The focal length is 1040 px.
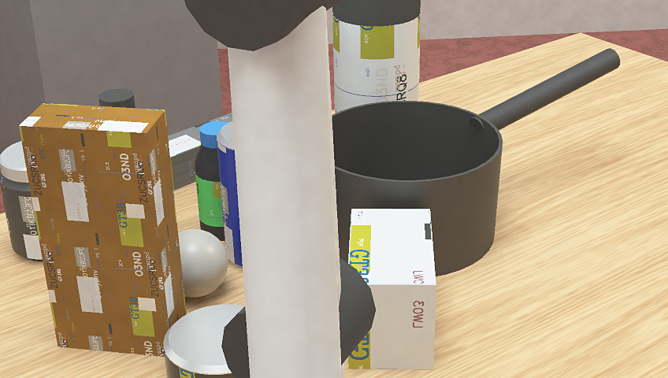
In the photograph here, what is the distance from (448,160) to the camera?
100.8 centimetres

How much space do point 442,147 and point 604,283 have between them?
0.212 metres

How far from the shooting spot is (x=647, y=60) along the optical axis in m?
1.343

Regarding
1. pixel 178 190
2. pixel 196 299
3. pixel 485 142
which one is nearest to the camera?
pixel 196 299

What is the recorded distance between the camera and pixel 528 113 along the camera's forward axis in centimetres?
98.2

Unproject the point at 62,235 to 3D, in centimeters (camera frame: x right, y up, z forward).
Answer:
(-19.9, -3.4, 76.7)

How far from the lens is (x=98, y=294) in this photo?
78.7 cm

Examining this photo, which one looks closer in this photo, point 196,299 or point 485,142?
point 196,299

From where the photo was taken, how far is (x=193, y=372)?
29.07 inches

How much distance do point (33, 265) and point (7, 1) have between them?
1.610 meters

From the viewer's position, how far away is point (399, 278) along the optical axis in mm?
755

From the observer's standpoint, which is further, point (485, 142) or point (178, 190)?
point (178, 190)

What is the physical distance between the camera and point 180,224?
98.8 cm

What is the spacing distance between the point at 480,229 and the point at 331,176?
0.460 m

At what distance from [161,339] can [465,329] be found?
237 mm

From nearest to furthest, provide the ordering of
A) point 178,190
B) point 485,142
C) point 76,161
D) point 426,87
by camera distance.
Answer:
point 76,161 → point 485,142 → point 178,190 → point 426,87

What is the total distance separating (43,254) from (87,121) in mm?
116

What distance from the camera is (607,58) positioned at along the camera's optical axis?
1016 millimetres

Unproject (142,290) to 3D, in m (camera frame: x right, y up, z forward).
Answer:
(-0.143, -0.076, 0.778)

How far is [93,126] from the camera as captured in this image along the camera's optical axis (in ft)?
2.378

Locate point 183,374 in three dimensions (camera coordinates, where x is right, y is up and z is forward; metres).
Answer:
(-0.108, -0.132, 0.745)

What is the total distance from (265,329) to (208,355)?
29.2 centimetres
